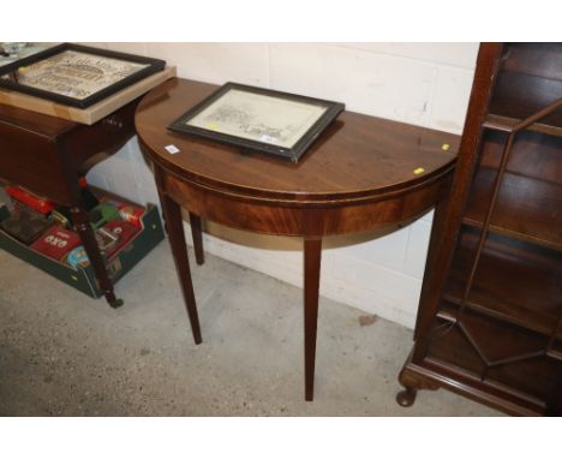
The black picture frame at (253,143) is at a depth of 2.20 meters.
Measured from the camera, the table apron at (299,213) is 2.10 meters away.
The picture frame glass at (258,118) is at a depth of 2.33 meters.
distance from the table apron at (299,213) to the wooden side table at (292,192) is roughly 0.07 meters
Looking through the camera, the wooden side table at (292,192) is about 2.05 meters away.
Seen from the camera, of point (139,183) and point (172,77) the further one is point (139,183).
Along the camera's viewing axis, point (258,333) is 2.93 meters out.
